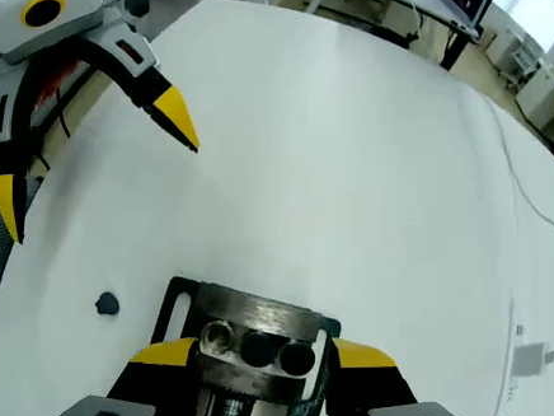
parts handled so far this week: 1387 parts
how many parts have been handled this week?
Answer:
1387 parts
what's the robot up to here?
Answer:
It looks like a two-armed robot is handling a metal part with round holes over a table.
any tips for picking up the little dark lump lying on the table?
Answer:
Close the fingers slowly and grip it lightly around its sides so it doesn't roll or slip away.
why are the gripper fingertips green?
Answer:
They aren't green, the fingertips are yellow.
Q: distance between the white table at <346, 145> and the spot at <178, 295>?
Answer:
Roughly 0.215 m.
